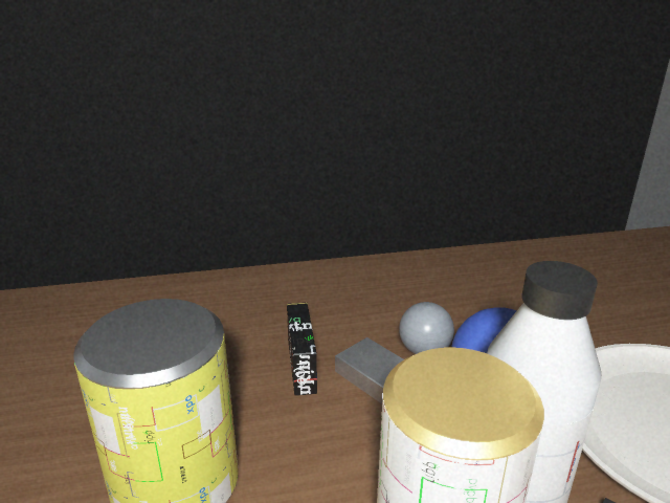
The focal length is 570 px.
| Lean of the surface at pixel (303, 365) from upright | 0° |
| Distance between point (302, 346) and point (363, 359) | 2.0 inches |
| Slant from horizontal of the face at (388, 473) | 90° |
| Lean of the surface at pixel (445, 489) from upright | 0° |
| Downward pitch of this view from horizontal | 27° |
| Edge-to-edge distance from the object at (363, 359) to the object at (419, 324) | 0.6 inches |
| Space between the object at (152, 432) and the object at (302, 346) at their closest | 2.5 inches |
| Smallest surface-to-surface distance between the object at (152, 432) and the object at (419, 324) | 6.0 inches |
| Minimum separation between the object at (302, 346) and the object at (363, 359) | 0.6 inches |
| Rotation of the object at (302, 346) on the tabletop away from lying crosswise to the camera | 82° |
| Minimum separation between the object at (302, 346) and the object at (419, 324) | 2.7 inches |
